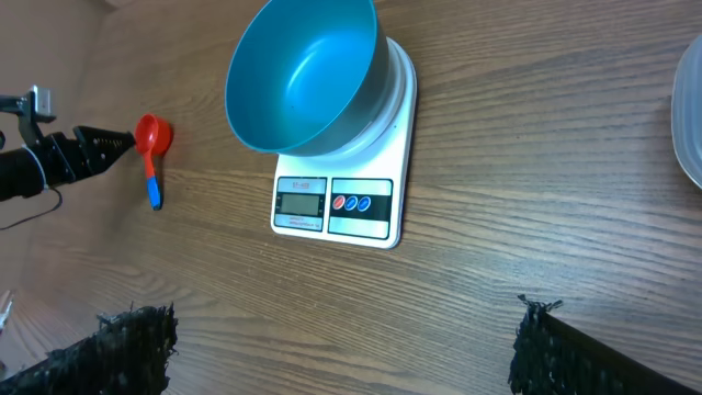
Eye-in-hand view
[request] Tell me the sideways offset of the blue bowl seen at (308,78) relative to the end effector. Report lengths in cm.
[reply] 4.4 cm to the left.
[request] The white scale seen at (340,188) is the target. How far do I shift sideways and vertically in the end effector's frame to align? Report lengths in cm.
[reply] 0.9 cm to the left and 6.7 cm down.
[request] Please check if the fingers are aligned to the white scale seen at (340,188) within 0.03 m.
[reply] No.
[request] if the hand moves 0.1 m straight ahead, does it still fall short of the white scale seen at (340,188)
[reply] Yes.
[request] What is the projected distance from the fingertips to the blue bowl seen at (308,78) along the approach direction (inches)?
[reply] About 12.7 in.
